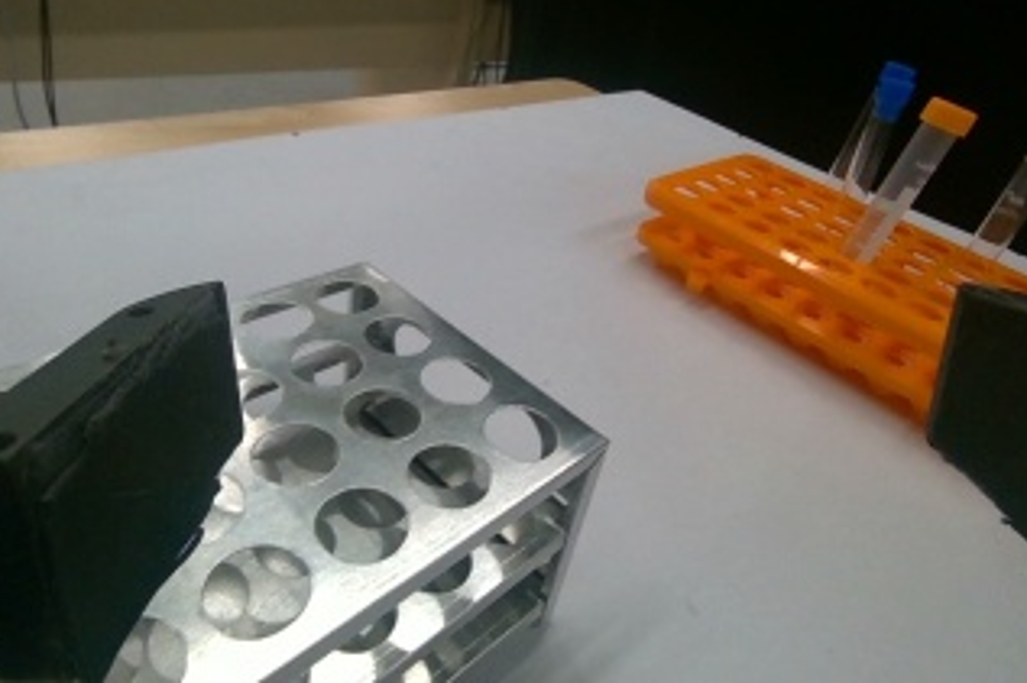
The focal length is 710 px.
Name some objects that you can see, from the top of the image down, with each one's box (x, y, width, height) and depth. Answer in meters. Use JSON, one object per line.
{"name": "blue-capped tube", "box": [829, 62, 85, 139], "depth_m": 0.400}
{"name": "clear glass test tube", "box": [846, 97, 129, 165], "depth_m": 0.319}

